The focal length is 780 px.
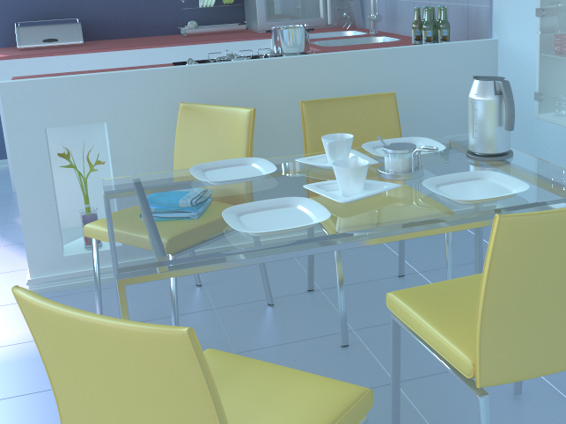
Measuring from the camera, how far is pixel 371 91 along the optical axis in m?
3.14

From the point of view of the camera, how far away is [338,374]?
2273mm

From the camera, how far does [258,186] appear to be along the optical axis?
2.05 meters

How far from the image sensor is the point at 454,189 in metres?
1.89

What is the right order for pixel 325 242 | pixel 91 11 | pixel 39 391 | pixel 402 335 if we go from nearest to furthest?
pixel 325 242 < pixel 39 391 < pixel 402 335 < pixel 91 11

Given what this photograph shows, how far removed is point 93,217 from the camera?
3.02 meters

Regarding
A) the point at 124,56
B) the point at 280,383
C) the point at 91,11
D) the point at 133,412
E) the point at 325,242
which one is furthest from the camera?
the point at 91,11

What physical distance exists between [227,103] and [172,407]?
6.60 feet

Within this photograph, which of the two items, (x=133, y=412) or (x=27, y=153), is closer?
(x=133, y=412)

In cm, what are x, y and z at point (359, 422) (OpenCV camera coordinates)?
(14, 39, 145)

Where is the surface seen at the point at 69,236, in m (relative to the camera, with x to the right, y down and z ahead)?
(-0.86, 0.10, 3.24)

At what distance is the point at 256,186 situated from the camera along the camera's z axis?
6.73 feet

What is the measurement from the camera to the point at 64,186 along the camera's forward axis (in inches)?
130

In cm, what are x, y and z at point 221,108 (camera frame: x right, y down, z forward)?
(-21, -35, 265)

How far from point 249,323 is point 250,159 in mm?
639

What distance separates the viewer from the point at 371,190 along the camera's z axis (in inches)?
76.2

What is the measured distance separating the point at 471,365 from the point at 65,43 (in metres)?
3.68

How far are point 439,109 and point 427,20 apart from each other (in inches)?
15.6

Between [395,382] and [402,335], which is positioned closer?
[395,382]

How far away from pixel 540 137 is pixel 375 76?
0.70m

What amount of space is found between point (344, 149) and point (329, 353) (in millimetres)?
651

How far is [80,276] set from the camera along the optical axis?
3.04m
